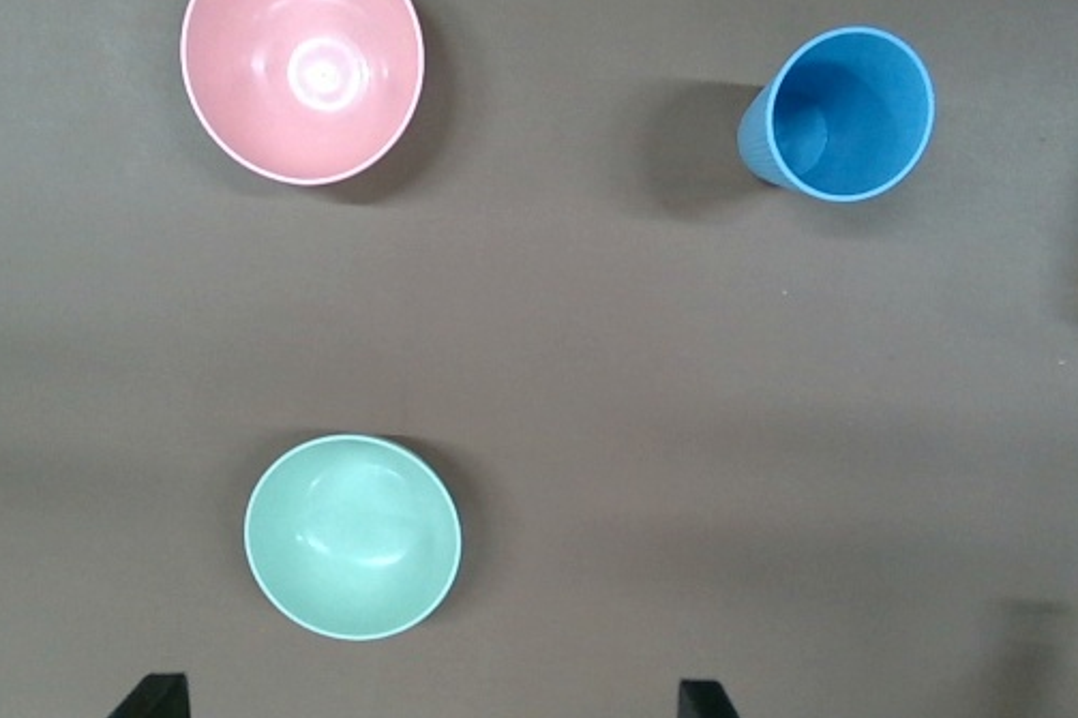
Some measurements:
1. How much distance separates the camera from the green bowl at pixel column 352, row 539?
Around 562 millimeters.
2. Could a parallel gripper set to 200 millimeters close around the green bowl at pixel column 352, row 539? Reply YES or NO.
YES.
